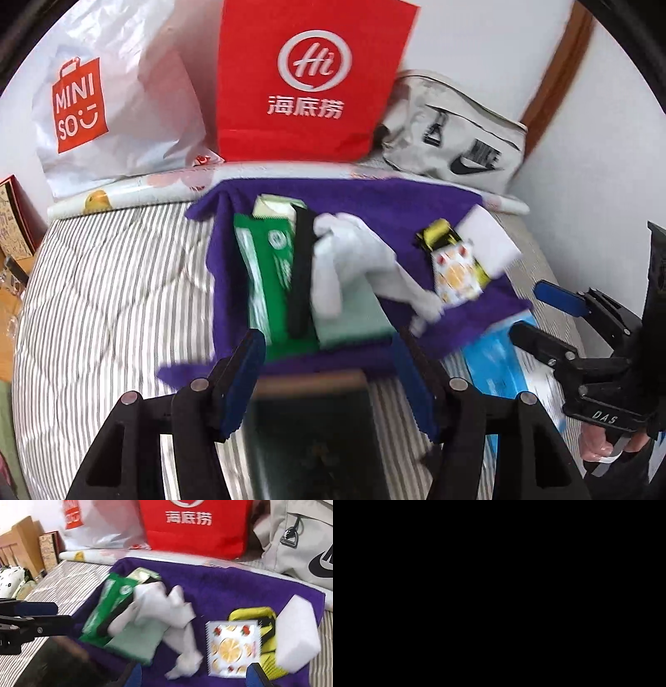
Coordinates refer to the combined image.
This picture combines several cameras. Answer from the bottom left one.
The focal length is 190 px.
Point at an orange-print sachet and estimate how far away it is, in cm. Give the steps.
Position in the image: (233, 648)
Endpoints: (232, 621), (234, 678)
Apparent size = sqrt((234 - 232)^2 + (678 - 621)^2) = 57 px
Actual size: about 6.6 cm
Distance from the camera = focal length * actual size / apparent size = 190 * 6.6 / 57 = 22.0 cm
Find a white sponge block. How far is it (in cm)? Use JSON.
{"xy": [297, 634], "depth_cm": 17.1}
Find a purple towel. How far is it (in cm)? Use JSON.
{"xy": [220, 589], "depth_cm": 30.5}
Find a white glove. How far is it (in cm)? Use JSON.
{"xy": [165, 607], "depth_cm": 24.5}
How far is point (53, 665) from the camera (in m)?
0.168
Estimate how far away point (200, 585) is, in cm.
31.6
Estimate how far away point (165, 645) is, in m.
0.251
